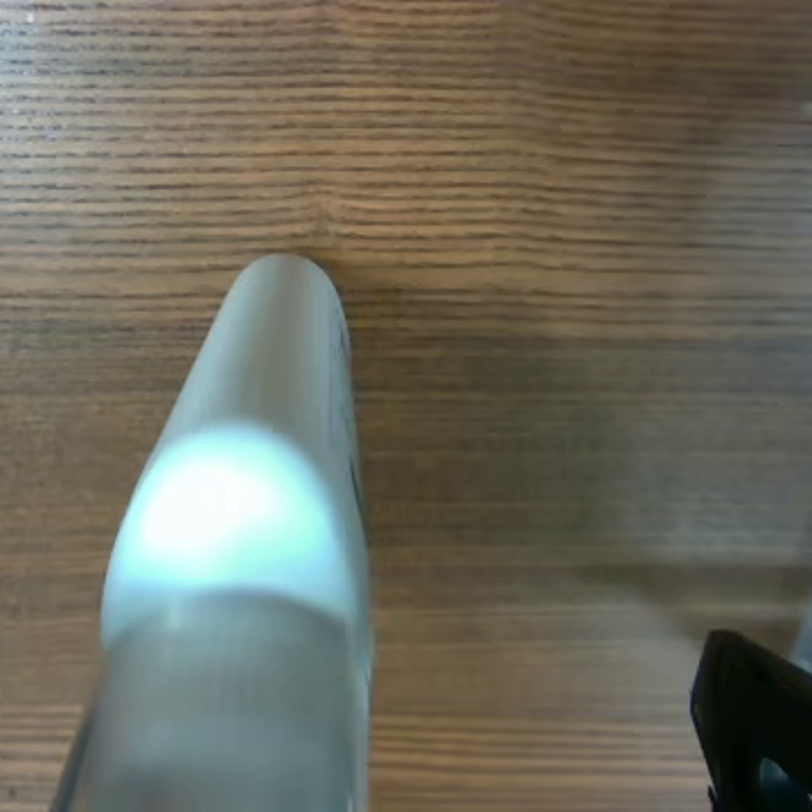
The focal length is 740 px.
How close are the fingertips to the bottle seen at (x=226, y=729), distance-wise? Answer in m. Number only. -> 0.032
